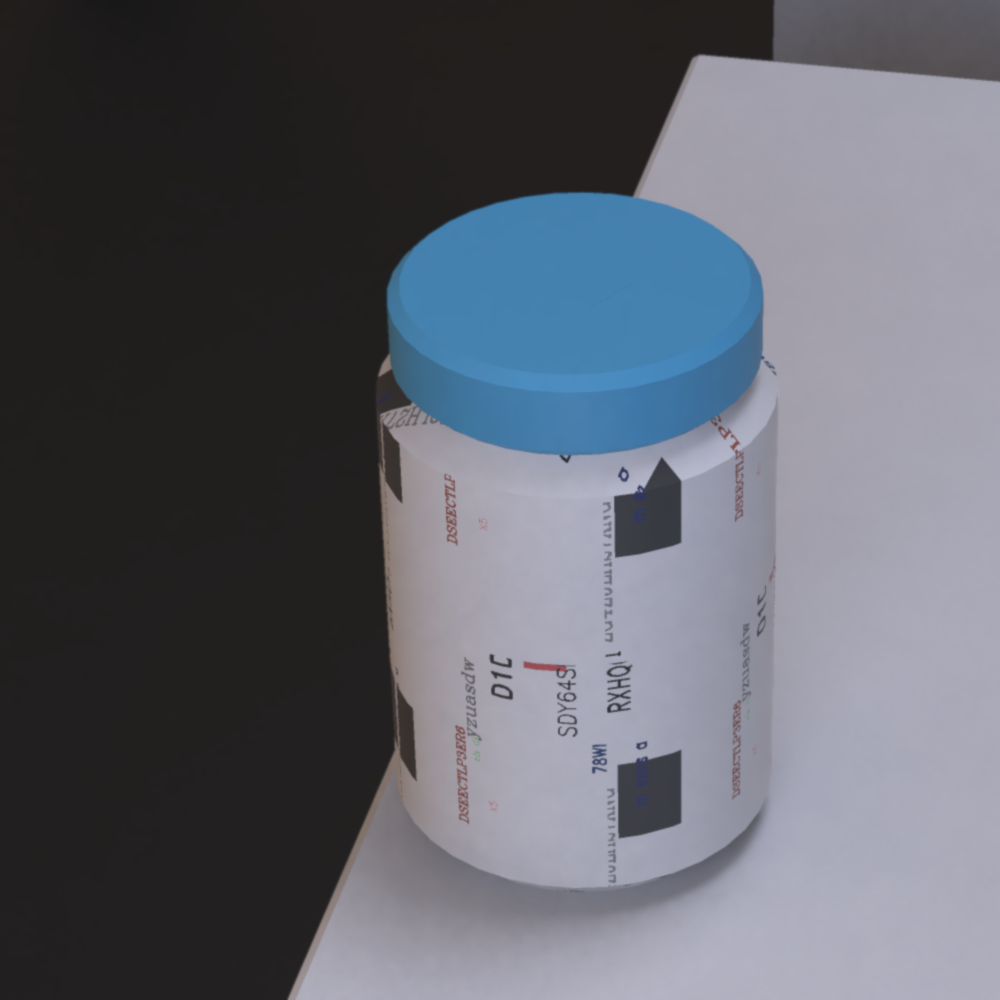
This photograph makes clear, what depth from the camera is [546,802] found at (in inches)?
24.34

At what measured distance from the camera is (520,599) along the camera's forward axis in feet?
1.955

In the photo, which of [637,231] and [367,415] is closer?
[637,231]

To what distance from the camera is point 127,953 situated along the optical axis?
6.144 ft

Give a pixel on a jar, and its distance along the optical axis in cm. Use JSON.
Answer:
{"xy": [579, 538], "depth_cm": 58.7}

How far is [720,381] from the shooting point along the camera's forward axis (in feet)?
1.922

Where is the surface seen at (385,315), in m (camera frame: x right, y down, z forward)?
(-0.073, -0.117, 2.372)

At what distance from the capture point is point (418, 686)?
623 mm

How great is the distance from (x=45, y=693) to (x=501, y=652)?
147.3 centimetres

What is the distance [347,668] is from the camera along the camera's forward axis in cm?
206.4

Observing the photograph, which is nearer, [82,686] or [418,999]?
[418,999]

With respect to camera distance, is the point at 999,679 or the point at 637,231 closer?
the point at 637,231

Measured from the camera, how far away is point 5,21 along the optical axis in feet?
8.944

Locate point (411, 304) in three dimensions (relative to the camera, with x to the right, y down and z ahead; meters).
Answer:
(-0.014, -0.031, 0.594)

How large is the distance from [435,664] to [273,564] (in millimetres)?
1539

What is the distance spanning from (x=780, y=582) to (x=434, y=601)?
0.121 meters

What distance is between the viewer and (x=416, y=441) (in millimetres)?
595

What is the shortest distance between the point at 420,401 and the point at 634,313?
37mm
